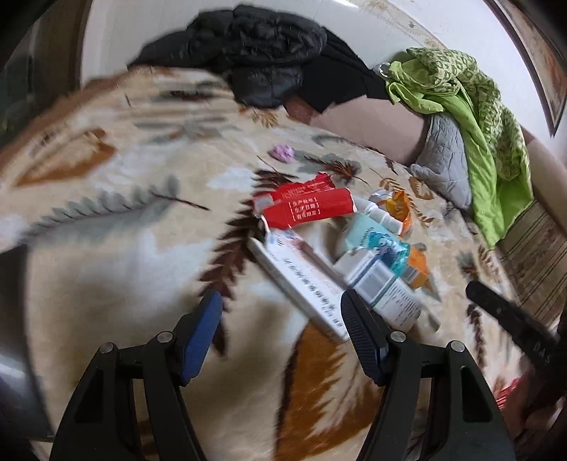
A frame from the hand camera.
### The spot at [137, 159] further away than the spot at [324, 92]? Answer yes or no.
no

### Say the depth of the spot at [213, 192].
204 mm

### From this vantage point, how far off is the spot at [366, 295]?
175 mm

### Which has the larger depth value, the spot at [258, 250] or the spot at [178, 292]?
the spot at [258, 250]

